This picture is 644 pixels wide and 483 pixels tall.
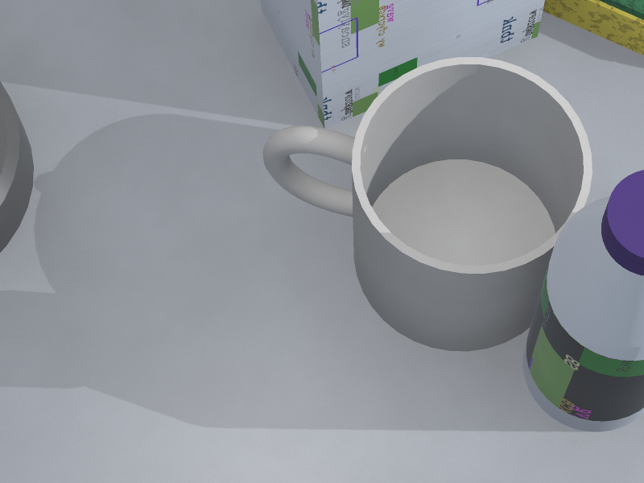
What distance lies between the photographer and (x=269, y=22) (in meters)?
0.651

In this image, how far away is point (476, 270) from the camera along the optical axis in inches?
20.46

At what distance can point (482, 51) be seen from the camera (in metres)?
0.636

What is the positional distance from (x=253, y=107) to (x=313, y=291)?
0.281 feet

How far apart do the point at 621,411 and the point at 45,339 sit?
0.223 metres

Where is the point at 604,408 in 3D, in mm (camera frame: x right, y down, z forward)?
(102, 60, 553)

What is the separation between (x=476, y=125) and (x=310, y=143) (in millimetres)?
77

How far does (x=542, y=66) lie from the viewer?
643mm

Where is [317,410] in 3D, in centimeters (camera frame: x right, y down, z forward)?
(-0.2, 6.5, 58.8)

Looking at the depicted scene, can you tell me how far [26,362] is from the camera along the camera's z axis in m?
0.599

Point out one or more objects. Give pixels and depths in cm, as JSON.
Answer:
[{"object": "mug", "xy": [452, 196], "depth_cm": 61.6}]

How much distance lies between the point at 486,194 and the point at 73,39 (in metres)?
0.188

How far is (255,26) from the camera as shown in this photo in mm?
654

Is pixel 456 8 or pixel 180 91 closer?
pixel 456 8

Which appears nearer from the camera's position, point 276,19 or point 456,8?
point 456,8

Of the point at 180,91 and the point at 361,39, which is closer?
the point at 361,39

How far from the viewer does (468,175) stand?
0.620 metres

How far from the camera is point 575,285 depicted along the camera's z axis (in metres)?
0.488
